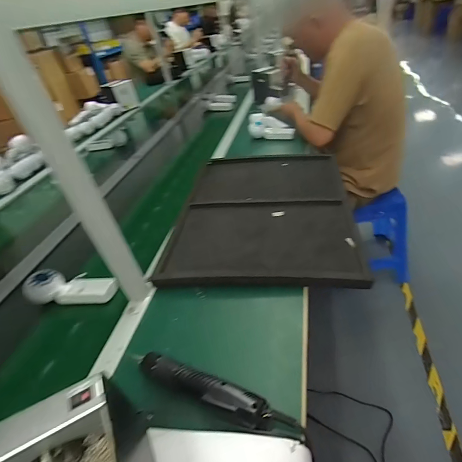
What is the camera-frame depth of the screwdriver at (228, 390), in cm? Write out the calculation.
Opposite edges: (143, 356), (303, 433)
Real size across the view: about 24.5 cm
Apparent size = sqrt((303 - 143)^2 + (433 - 356)^2) = 178 px
Focal length: about 310 px
Distance = focal length * real size / apparent size = 310 * 24.5 / 178 = 42.7 cm
